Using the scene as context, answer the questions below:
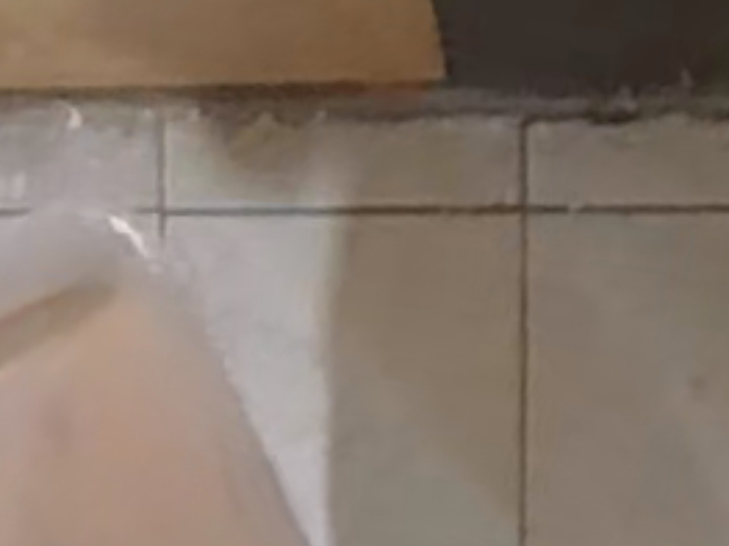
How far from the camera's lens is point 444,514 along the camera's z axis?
1.426 m

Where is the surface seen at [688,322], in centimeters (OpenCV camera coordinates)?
(25.9, 4.1, 141.7)

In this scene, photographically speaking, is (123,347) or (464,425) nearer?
(123,347)

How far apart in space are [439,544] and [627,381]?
202 millimetres

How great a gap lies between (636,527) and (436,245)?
0.279 m

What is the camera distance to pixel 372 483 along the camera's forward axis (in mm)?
1432

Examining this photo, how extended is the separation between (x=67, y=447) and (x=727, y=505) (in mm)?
1000

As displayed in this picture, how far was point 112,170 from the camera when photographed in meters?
1.472

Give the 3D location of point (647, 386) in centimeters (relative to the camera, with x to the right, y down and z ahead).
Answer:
(22.7, 9.2, 142.2)

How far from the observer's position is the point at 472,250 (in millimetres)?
1433

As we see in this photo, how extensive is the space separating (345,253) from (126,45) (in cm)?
30.9

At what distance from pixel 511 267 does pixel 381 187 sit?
0.408 ft

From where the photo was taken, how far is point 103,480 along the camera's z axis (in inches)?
19.12

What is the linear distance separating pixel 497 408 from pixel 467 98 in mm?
253

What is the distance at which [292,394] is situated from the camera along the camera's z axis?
1.471 m

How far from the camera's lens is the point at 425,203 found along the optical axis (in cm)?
143.2

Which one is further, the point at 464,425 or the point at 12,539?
the point at 464,425

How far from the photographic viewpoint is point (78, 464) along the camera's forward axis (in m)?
0.486

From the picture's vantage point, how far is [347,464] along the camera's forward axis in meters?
1.436

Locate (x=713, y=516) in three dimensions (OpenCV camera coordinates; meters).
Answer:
(0.278, 0.195, 1.407)
